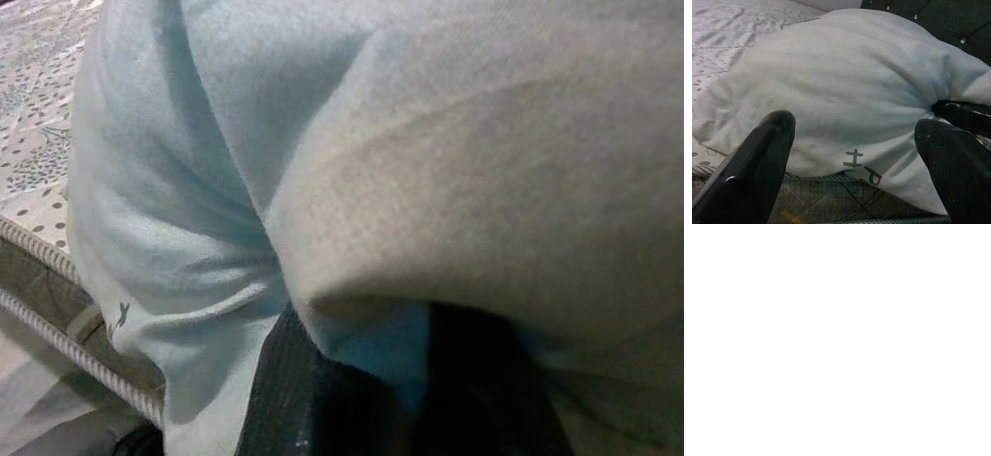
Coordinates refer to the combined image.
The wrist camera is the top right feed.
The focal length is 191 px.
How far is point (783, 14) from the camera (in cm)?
86.4
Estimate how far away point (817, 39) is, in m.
0.207
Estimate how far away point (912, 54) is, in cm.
18.9
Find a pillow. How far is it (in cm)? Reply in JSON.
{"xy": [846, 89], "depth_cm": 18.5}
